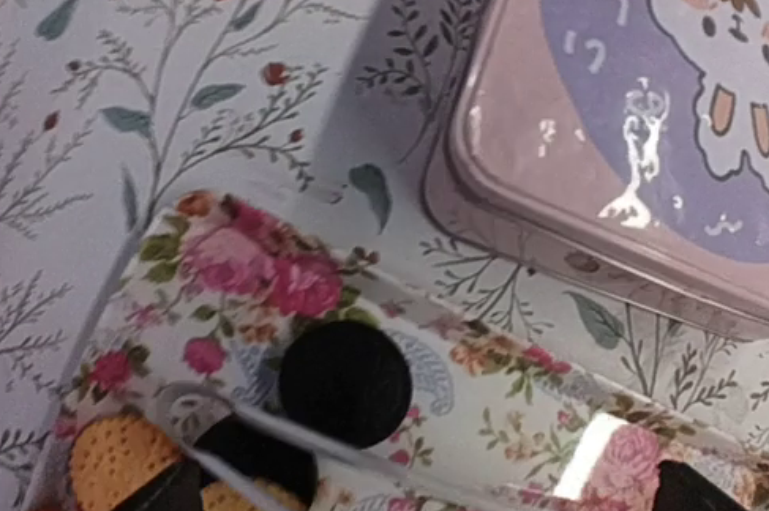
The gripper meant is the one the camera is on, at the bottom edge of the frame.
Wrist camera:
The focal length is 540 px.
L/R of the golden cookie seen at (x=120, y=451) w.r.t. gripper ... left
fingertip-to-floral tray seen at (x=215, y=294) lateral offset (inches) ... left by 3
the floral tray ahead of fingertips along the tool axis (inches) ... 4
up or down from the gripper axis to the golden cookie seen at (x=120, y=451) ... down
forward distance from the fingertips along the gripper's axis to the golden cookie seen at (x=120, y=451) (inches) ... 2
